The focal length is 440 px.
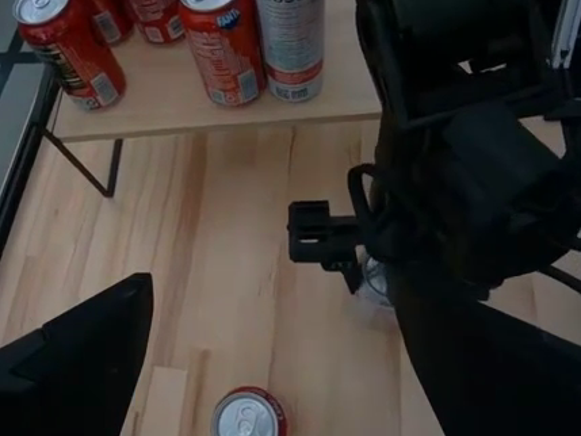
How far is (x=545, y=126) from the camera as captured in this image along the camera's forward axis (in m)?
0.59

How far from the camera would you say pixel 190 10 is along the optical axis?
35.1 cm

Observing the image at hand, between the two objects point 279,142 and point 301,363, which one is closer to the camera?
point 301,363

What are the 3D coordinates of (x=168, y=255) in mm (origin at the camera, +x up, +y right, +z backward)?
(-48, -156, -546)

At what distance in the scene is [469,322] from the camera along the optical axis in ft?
0.27

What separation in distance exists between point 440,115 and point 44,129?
40.9 cm

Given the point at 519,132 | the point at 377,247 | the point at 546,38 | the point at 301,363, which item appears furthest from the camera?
the point at 301,363

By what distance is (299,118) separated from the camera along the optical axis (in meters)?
0.45

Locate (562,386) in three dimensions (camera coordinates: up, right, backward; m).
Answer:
(-0.023, 0.037, -0.064)

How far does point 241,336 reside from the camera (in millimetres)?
500

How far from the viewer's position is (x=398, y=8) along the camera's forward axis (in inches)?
8.44

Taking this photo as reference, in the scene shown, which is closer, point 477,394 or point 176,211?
point 477,394

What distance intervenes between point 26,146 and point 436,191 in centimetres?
61.2

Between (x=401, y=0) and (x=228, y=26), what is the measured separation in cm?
18.7

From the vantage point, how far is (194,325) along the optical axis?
1.667 ft

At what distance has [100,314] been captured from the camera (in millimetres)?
76

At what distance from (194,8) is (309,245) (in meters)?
0.21

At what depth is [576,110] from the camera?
583 mm

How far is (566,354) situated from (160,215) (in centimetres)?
54.3

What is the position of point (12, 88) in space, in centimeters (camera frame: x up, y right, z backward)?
(56.6, -120.9, -177.8)

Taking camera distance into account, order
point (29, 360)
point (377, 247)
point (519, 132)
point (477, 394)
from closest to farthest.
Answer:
point (29, 360), point (477, 394), point (519, 132), point (377, 247)

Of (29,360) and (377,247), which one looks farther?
(377,247)

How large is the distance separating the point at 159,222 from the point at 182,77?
0.632ft
